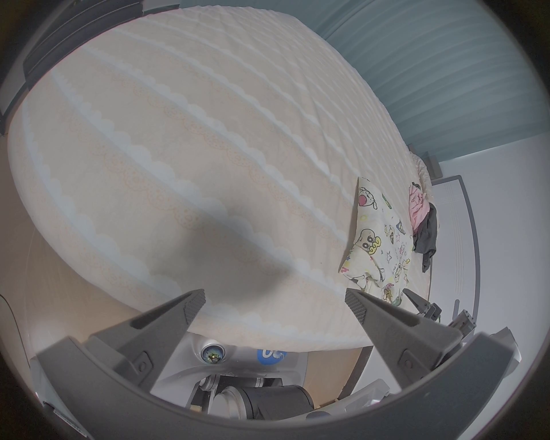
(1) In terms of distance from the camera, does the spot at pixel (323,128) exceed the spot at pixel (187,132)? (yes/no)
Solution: yes
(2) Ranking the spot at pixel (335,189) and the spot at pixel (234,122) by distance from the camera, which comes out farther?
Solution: the spot at pixel (335,189)
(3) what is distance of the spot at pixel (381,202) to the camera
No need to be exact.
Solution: roughly 24 cm
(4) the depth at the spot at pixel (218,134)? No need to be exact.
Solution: roughly 14 cm
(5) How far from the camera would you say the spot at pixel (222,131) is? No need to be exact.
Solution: roughly 14 cm
